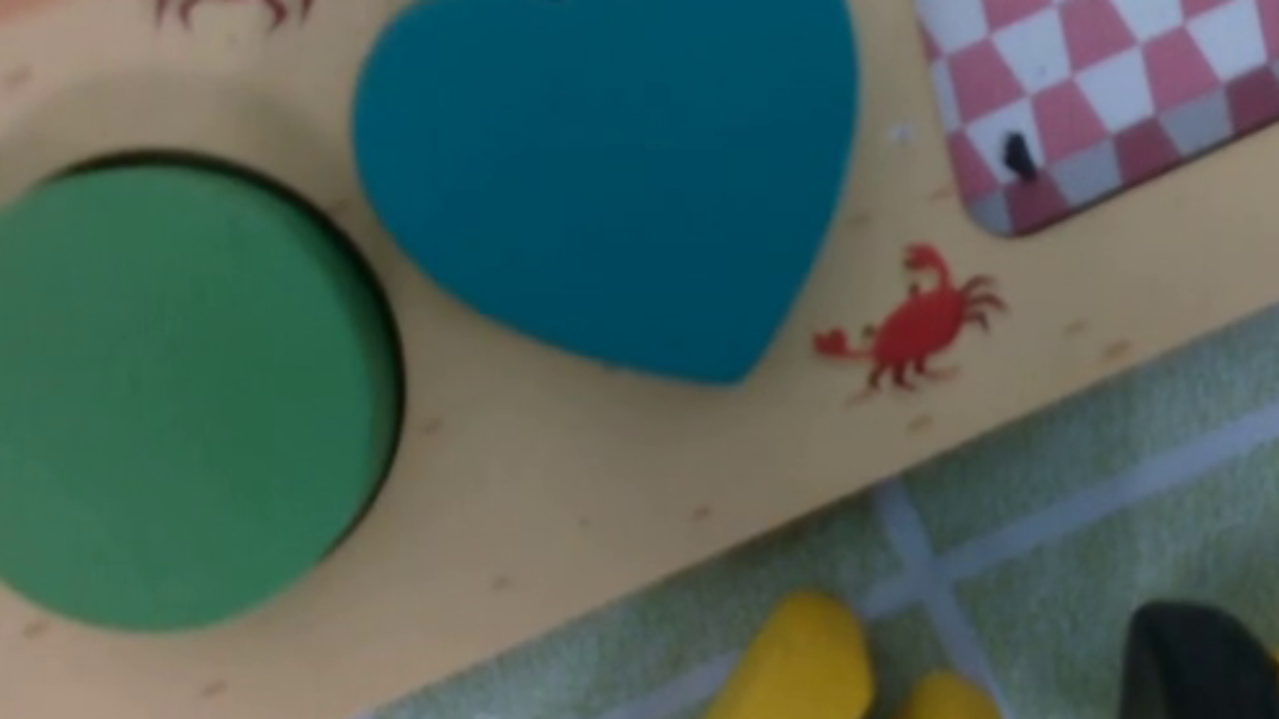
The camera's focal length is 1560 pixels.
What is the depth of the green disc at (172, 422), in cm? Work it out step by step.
True size ~ 3.3 cm
Endpoints: (172, 163), (172, 630)
Size in the image = 630 - 163 = 467 px
Distance = focal length * true size / size in the image = 1560 * 3.3 / 467 = 11.0 cm
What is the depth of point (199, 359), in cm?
10.9
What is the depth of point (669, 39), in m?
0.107
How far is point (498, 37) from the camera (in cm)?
10.7
